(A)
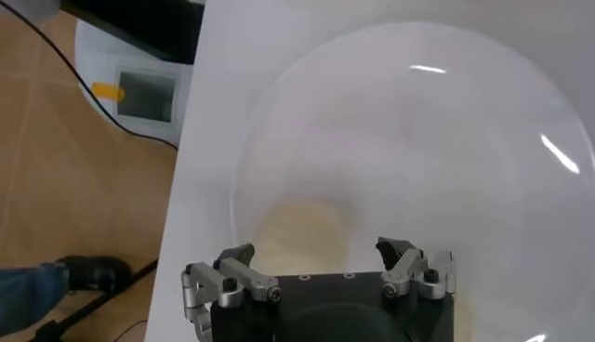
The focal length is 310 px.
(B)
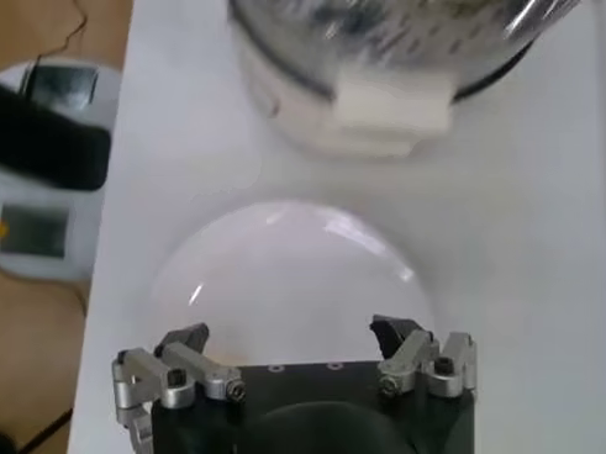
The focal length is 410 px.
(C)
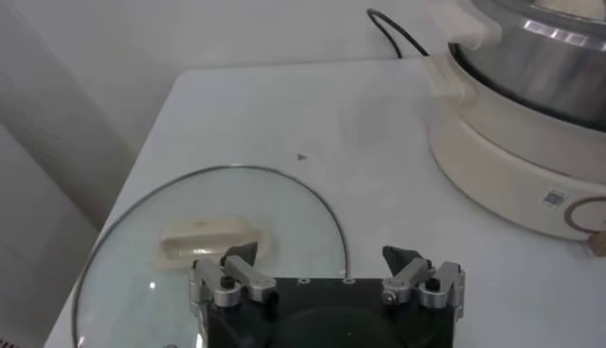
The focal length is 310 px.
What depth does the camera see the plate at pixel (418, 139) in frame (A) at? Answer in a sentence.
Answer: The distance from the camera to the plate at pixel (418, 139) in frame (A) is 28.2 centimetres.
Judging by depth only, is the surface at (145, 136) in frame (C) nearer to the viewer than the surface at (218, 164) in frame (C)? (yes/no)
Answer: No.
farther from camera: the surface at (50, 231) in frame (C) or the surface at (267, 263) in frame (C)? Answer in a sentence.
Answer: Of the surface at (50, 231) in frame (C) and the surface at (267, 263) in frame (C), the more remote from the camera is the surface at (50, 231) in frame (C).
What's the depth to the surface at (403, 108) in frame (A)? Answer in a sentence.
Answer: The depth of the surface at (403, 108) in frame (A) is 28.2 centimetres.
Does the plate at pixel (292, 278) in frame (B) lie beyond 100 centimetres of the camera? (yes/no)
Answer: No.
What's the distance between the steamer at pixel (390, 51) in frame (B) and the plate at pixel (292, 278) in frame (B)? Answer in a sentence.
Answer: Measured in 3D, the distance from the steamer at pixel (390, 51) in frame (B) to the plate at pixel (292, 278) in frame (B) is 25.6 centimetres.
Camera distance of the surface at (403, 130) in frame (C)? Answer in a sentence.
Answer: By my estimate, the surface at (403, 130) in frame (C) is 49.1 centimetres from the camera.
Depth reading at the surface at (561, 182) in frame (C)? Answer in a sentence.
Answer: The estimated depth of the surface at (561, 182) in frame (C) from the camera is 29.5 centimetres.
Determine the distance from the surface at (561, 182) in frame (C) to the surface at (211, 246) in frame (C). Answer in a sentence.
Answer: The actual distance between the surface at (561, 182) in frame (C) and the surface at (211, 246) in frame (C) is close to 34.0 centimetres.
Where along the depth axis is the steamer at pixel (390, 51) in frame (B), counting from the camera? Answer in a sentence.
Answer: The steamer at pixel (390, 51) in frame (B) is at a depth of 27.7 centimetres.
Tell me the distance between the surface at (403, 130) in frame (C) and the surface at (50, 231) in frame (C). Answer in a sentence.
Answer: Going straight from the surface at (403, 130) in frame (C) to the surface at (50, 231) in frame (C) covers 72.7 centimetres.
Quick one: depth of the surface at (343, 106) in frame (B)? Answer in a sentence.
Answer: The range from the camera to the surface at (343, 106) in frame (B) is 29.3 centimetres.
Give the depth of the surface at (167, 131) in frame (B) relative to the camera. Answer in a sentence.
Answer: Relative to the camera, the surface at (167, 131) in frame (B) sits at a depth of 47.4 centimetres.
